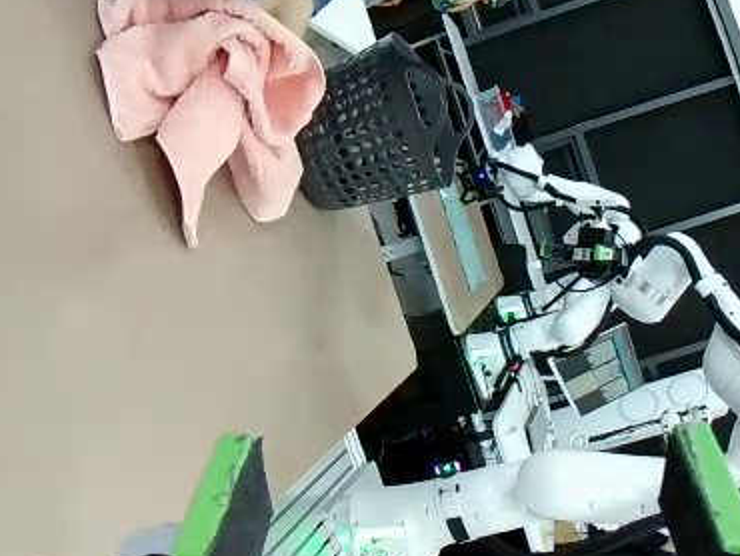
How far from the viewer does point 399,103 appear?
91.6cm

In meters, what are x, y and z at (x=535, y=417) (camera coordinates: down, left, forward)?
(0.526, -0.609, 2.638)

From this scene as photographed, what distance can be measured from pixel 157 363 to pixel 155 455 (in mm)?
82

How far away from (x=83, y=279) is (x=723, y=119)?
14.181ft

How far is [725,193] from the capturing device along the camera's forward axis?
4.105 m

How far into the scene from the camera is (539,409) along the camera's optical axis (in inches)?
107.55

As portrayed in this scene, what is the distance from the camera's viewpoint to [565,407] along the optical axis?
321.0 cm

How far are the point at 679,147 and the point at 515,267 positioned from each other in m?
1.538

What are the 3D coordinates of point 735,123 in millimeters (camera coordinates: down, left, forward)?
(-952, -2231, 3998)

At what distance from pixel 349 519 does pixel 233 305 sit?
1.704ft

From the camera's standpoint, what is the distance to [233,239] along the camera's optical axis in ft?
2.625

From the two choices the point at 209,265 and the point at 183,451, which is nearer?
the point at 183,451

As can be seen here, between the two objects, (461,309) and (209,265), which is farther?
(461,309)

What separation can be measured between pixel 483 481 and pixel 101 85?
2.607 ft

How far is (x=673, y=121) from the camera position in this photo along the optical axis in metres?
4.127

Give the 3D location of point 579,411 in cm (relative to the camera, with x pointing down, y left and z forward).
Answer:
(63.7, -97.3, 328.7)

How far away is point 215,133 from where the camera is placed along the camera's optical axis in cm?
69.3

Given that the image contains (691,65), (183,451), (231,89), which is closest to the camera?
(183,451)

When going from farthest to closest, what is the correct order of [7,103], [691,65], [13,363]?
1. [691,65]
2. [7,103]
3. [13,363]

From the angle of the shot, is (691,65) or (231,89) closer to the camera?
(231,89)

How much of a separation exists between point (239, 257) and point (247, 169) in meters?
0.097

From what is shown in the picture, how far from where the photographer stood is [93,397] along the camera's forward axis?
521 mm

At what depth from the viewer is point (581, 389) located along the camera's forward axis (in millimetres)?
3325
